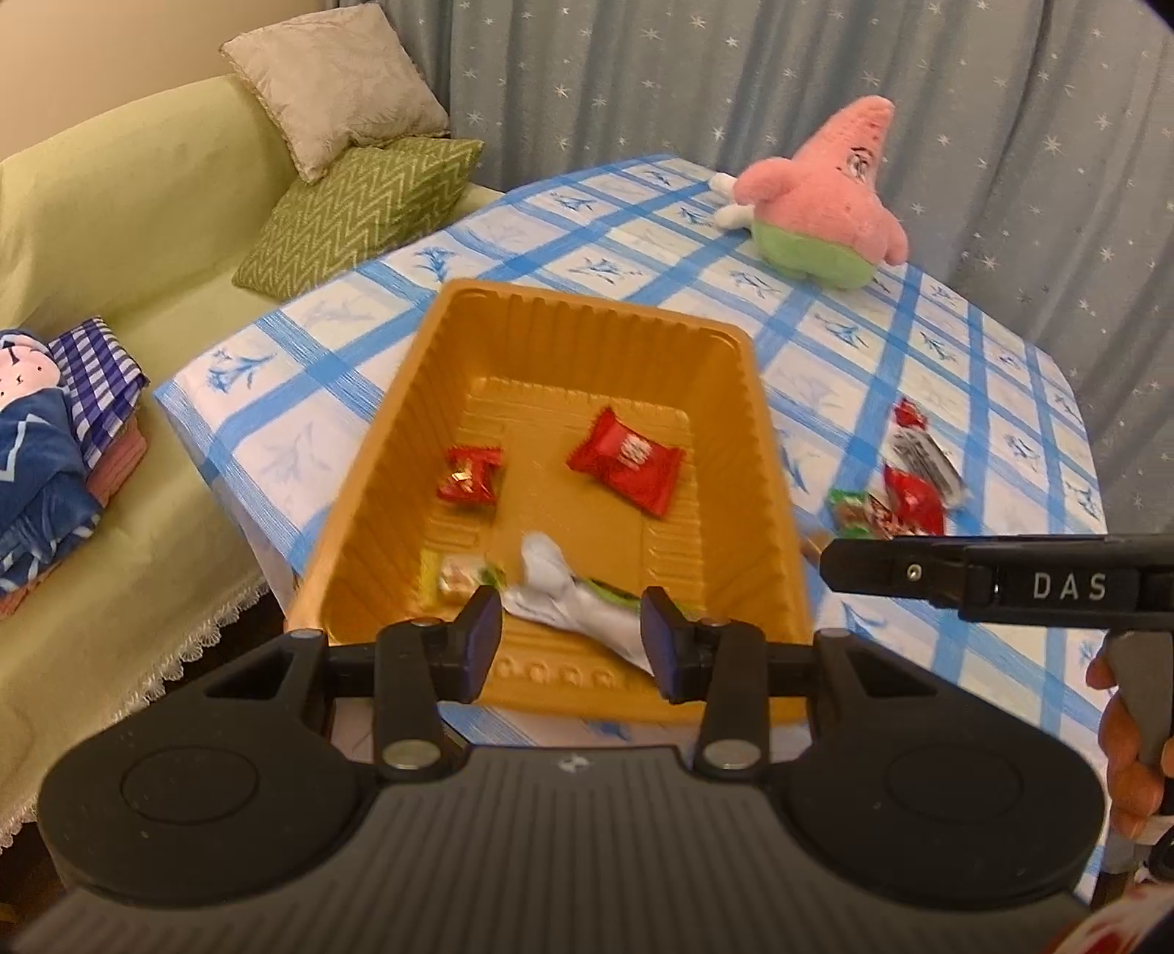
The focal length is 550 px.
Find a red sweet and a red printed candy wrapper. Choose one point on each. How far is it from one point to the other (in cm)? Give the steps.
Red sweet: pixel (915, 501), depth ≈ 32.5 cm
Red printed candy wrapper: pixel (621, 459), depth ≈ 31.7 cm
Offset across the image ≈ 21.1 cm
Depth offset = 32.5 − 31.7 = 0.8 cm
Total distance = √(offset across the image² + depth offset²) = √(21.1² + 0.8²) = 21.1 cm
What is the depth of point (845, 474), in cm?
37.6
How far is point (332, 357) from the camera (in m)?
0.38
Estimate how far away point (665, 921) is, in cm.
3.5
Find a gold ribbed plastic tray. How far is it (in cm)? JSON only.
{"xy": [511, 365], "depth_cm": 37.9}
